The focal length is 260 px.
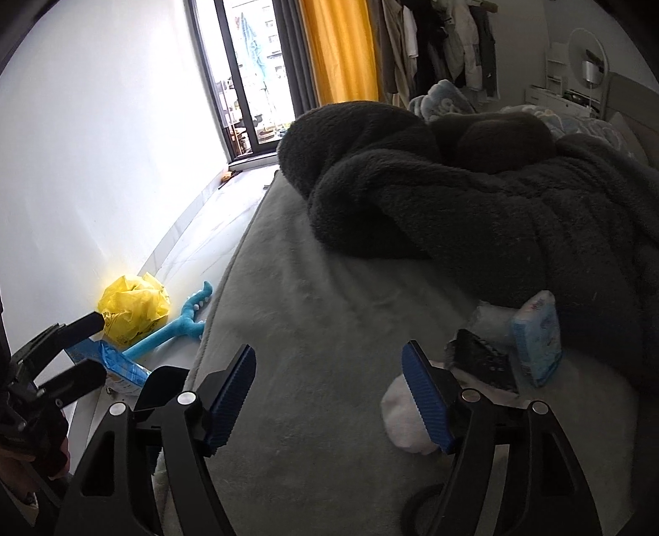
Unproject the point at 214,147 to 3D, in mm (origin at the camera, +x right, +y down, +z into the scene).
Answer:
(-945, -1000, 1817)

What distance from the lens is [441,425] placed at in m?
0.066

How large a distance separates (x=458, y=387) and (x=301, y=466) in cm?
13.2

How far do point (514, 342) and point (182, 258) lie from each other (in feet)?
4.536

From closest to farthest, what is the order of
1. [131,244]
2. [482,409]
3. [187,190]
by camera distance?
[482,409] → [131,244] → [187,190]

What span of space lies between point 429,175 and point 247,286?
0.236 meters

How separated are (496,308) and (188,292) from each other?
3.596ft

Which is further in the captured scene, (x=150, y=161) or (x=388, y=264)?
(x=150, y=161)

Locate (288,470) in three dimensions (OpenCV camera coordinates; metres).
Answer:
(-0.029, 0.142, 0.139)

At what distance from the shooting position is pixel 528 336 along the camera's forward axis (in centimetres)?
15.6

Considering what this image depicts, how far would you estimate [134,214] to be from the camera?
1015mm

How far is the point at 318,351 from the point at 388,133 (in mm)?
269

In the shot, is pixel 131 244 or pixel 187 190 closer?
pixel 131 244

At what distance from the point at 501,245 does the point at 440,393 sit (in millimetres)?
183

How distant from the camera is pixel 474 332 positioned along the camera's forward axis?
0.675 ft

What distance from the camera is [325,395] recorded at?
0.186 m

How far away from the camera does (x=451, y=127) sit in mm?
317

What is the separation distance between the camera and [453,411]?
0.068 metres

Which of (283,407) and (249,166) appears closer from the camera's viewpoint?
(283,407)

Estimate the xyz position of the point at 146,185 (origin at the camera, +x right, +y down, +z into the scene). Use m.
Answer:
(-0.989, -0.455, 1.091)

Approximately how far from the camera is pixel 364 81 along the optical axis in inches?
56.23

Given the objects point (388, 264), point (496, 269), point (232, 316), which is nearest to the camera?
point (496, 269)

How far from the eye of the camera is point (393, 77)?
1235 mm
